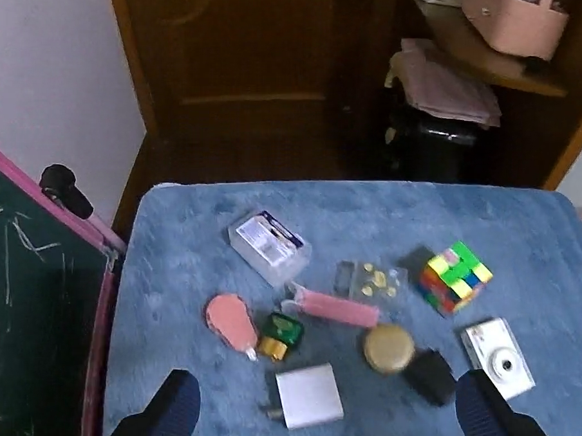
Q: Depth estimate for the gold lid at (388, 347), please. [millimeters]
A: 397 millimeters
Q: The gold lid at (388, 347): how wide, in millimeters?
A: 53 millimeters
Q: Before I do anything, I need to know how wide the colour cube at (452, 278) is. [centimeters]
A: 7.3 centimeters
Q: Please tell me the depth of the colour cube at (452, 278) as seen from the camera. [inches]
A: 15.7 inches
